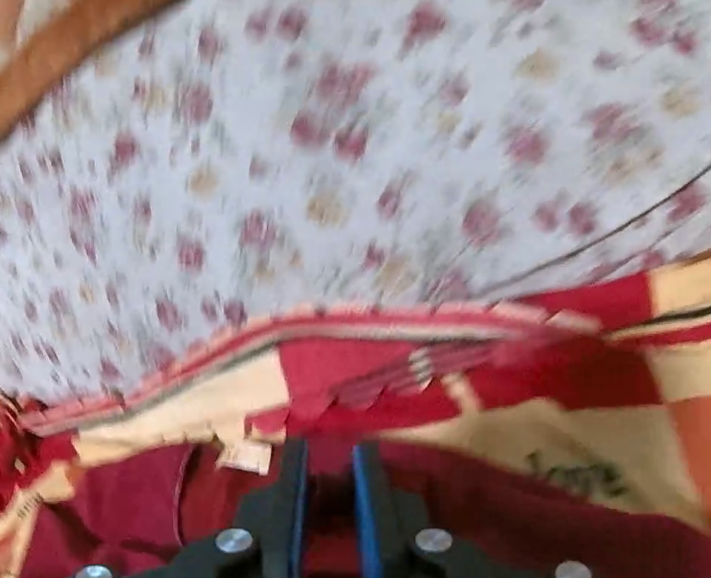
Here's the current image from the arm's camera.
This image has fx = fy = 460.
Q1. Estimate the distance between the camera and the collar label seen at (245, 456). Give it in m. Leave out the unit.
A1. 0.289

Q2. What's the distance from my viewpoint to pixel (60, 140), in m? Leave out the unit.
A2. 0.343

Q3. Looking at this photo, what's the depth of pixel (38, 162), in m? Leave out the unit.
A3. 0.360

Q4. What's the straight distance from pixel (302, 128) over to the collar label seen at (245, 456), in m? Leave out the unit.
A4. 0.228

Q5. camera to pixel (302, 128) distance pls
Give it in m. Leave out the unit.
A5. 0.298

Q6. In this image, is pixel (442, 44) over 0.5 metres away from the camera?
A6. No.

